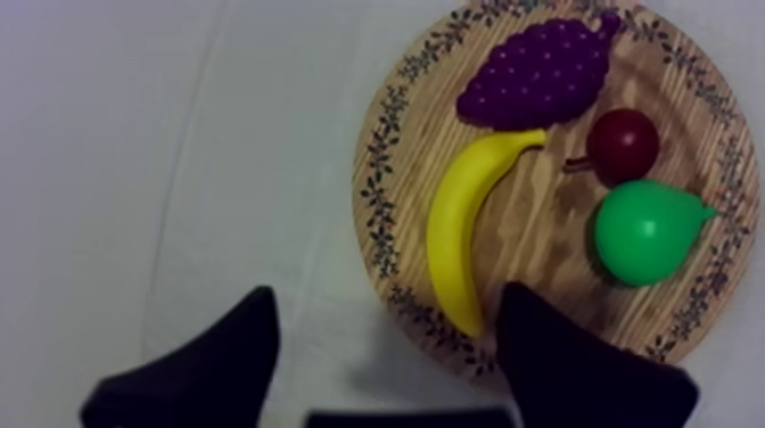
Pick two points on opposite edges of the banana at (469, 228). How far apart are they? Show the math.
True span ≈ 13.7 cm
Edge pixels: (443, 311), (501, 133)
Apparent span = √((501 − 443)² + (311 − 133)²) = 187 px
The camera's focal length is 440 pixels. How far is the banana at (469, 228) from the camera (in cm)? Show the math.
Depth = focal length × true span ÷ apparent span = 440 × 13.7 ÷ 187 = 32.2 cm
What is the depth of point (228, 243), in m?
0.421
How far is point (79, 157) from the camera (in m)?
0.358
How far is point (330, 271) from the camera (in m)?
0.380
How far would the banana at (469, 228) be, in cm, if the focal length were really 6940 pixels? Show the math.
Depth = focal length × true span ÷ apparent span = 6940 × 13.7 ÷ 187 = 508.4 cm
